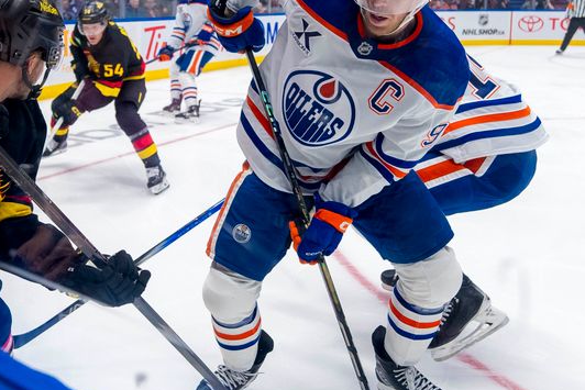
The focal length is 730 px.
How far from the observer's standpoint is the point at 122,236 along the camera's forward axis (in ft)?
9.99

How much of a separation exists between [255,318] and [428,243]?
47cm

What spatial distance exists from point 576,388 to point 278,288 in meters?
1.04

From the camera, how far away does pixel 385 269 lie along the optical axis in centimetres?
286

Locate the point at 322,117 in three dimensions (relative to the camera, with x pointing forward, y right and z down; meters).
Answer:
(1.70, 0.07, -0.18)

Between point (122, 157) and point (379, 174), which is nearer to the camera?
point (379, 174)

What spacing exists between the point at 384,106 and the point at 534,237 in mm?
1849

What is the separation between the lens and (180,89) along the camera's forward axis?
5722 mm

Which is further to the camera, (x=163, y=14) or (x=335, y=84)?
(x=163, y=14)

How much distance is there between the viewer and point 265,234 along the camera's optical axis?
5.82 feet

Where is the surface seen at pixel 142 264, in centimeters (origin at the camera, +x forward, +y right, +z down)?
(265, -55, 25)

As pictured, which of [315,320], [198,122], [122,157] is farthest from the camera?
[198,122]

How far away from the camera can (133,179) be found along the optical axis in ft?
13.2

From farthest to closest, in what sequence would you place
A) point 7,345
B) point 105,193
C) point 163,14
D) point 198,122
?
point 163,14
point 198,122
point 105,193
point 7,345

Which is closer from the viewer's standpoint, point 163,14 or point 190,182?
point 190,182

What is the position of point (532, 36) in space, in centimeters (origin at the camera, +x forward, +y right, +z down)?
(1284, 423, -279)

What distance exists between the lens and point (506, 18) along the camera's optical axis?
1094cm

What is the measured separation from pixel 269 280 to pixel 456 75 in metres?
1.31

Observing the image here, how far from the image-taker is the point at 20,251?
54.0 inches

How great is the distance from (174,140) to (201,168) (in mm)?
737

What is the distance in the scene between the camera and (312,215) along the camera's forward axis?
186cm

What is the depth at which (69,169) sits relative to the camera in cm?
403

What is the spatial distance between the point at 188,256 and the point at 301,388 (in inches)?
40.1
